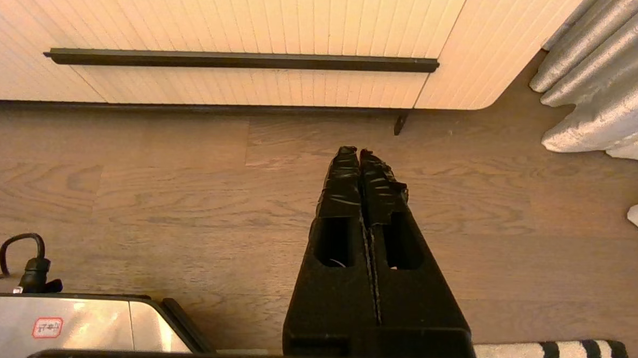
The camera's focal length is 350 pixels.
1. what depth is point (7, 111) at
0.831 m.
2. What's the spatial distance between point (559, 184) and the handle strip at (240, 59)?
0.704 m.
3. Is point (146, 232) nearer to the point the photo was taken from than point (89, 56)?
No.
